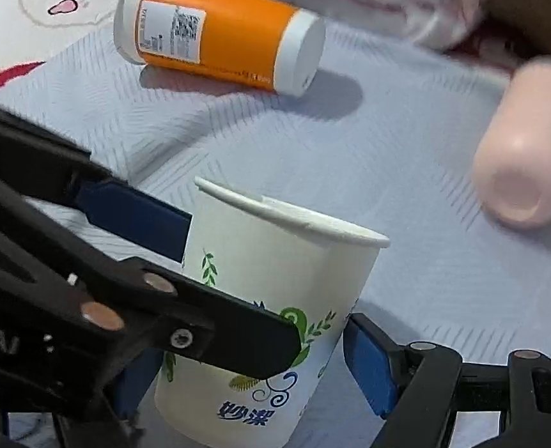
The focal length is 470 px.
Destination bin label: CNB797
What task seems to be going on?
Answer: Gripping a paper cup.
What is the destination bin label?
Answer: The destination bin label is CNB797.
what is distance of the spot located at x=222, y=29 to the camera
Tell me briefly.
Answer: Maybe 29.3 centimetres.
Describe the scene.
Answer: A dark robot gripper is positioned around a white paper cup with a green leaf pattern and blue markings. An orange cylindrical container with a white end lies on its side behind it, and a pale pink object is partly visible at the right. Everything rests on a light, textured fabric surface.
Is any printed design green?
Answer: Yes, a leaf pattern is.
Give the 3D distance separating the spot at pixel x=375, y=34 and the spot at pixel x=264, y=138. Answer in a sentence.
Answer: I'd say 16.1 centimetres.
what is distance of the spot at pixel x=401, y=107 to the camera
Tell me briefly.
Answer: 32.4 centimetres from the camera.
